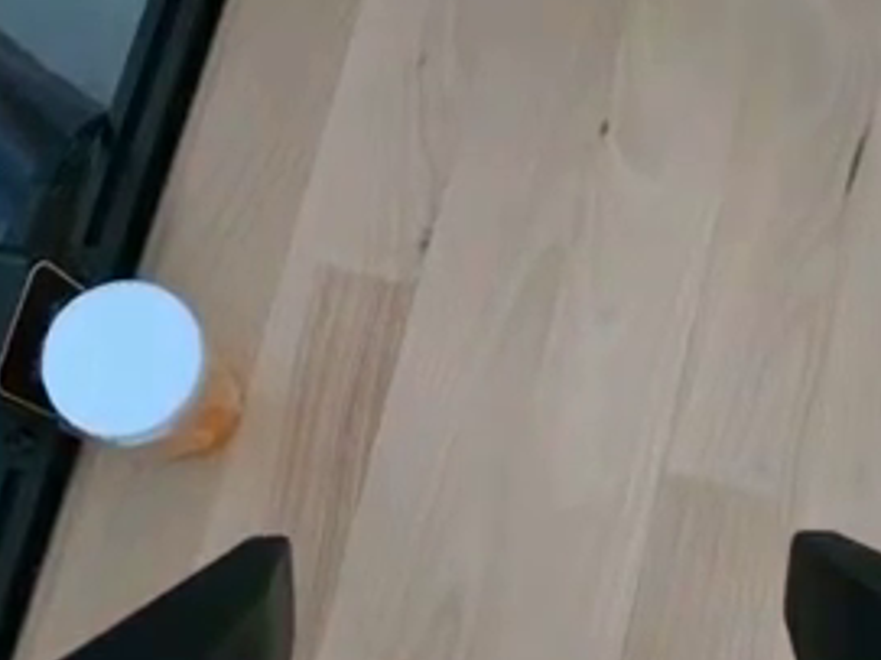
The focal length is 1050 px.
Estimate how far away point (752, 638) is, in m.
0.336
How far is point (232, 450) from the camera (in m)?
0.358
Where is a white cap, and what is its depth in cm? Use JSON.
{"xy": [121, 362], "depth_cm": 29.4}
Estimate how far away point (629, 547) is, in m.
0.344
